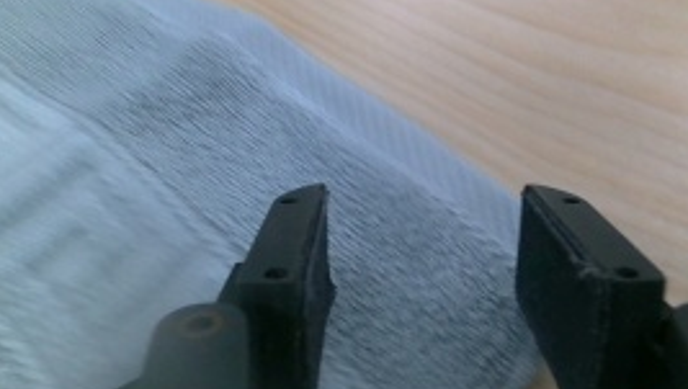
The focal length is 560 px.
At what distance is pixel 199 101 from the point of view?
0.505 ft

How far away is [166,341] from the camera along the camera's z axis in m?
0.065

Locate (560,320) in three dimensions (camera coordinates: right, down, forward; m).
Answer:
(0.031, 0.018, 0.079)

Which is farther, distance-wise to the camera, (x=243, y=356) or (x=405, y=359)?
(x=405, y=359)

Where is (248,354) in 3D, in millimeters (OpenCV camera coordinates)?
(-11, 18, 63)

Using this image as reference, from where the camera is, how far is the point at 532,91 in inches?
5.66

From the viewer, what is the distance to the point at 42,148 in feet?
0.495

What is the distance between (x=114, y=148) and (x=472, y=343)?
10.2cm

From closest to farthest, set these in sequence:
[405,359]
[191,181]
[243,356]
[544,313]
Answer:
[243,356] < [544,313] < [405,359] < [191,181]

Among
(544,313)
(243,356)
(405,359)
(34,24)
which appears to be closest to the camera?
(243,356)

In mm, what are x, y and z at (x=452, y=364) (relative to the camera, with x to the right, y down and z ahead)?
(21, 34, 109)

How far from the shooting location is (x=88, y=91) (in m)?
0.161

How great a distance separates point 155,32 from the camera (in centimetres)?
17.1

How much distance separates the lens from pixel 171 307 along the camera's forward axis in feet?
0.349

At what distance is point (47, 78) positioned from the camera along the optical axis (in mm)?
166

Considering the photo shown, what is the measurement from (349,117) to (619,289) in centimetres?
8.8

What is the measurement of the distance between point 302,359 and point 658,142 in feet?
0.346

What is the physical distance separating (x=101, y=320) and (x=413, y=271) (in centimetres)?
5.9

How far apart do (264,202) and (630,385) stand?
3.10 inches

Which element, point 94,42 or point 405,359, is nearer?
point 405,359

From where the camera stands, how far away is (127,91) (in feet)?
0.521

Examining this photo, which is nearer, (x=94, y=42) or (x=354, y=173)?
(x=354, y=173)
